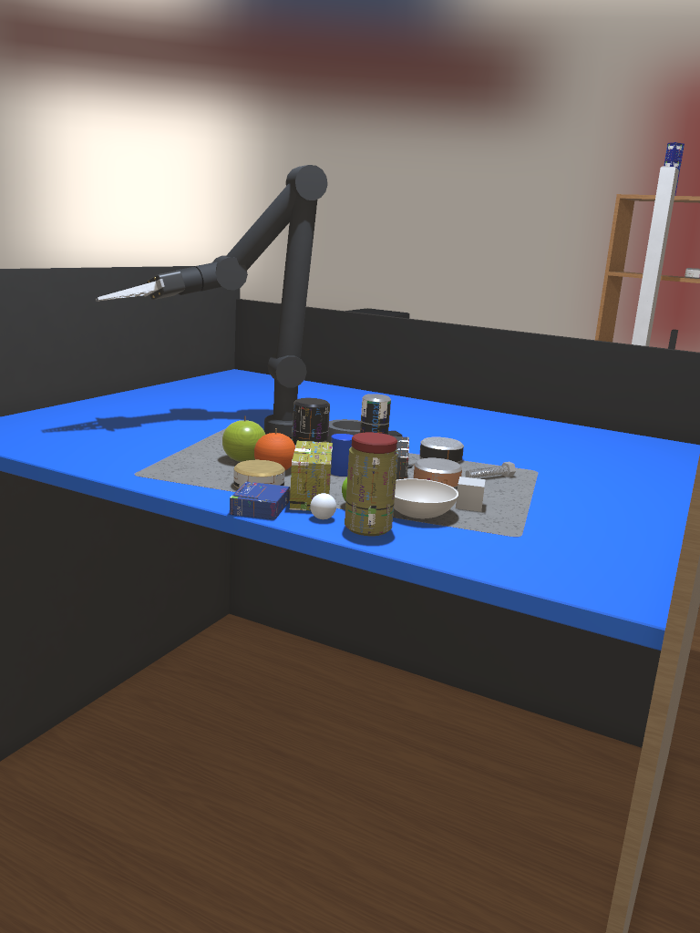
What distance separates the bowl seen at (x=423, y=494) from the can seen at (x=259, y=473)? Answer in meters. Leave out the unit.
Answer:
0.27
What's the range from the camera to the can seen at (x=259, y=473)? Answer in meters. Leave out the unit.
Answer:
1.30
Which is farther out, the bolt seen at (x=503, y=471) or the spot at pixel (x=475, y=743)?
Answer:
spot at pixel (x=475, y=743)
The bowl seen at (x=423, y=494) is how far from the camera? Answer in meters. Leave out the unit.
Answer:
1.31
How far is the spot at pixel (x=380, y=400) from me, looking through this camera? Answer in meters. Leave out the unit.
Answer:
1.44
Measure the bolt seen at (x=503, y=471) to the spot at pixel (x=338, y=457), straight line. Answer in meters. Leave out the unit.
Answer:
0.31
